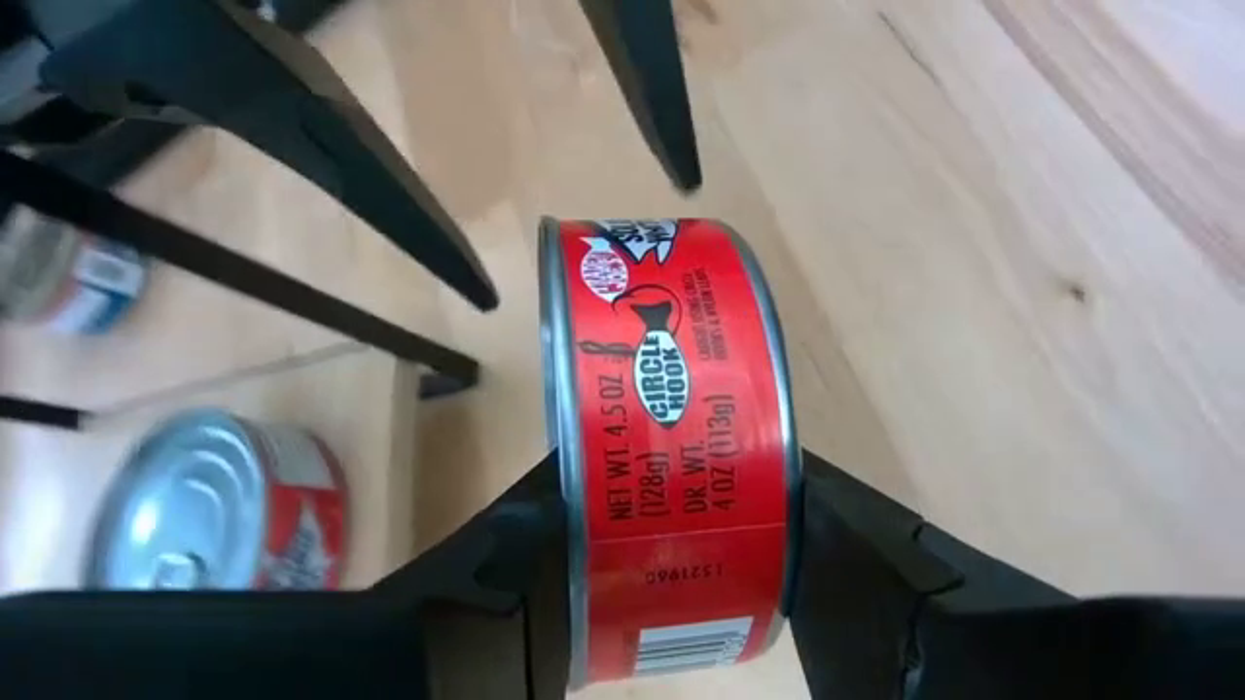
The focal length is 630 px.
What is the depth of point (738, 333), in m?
0.086
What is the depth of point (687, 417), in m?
0.082
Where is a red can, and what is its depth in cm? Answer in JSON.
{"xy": [670, 448], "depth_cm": 8.1}
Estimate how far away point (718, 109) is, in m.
0.245
